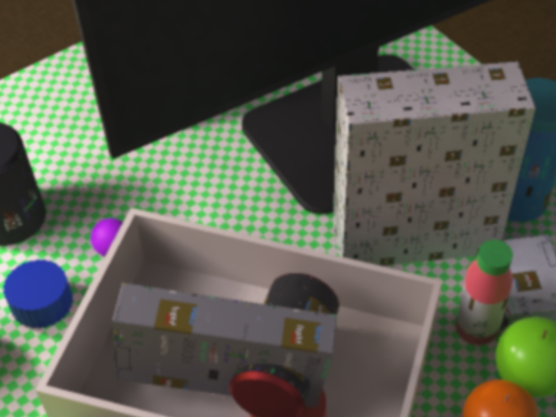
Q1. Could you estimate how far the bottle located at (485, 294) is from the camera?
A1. Its depth is about 85.0 centimeters.

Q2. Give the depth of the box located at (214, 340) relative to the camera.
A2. 78.5 centimeters from the camera.

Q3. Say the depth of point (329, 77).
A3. It's about 102.9 centimeters away.

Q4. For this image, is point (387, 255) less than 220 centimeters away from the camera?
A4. Yes.

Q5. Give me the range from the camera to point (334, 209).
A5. The depth is 98.9 centimeters.

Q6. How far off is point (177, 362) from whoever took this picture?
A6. I'd say 81.8 centimeters.

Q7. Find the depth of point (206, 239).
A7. Around 92.6 centimeters.

